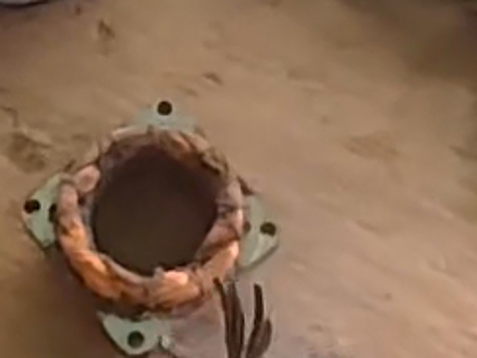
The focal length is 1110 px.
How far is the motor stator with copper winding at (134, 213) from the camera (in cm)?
42.4
